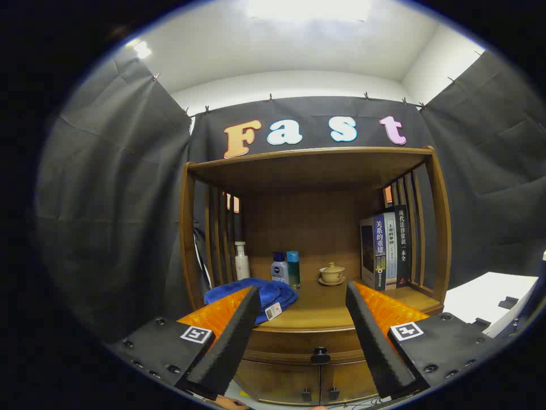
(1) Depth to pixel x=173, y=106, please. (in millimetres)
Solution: Maybe 1220 mm.
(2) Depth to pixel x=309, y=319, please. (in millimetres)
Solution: Maybe 324 mm.
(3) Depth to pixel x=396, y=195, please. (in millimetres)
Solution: Maybe 508 mm.
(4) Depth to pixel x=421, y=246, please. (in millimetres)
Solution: Maybe 351 mm.
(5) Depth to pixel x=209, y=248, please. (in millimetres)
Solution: Maybe 470 mm.
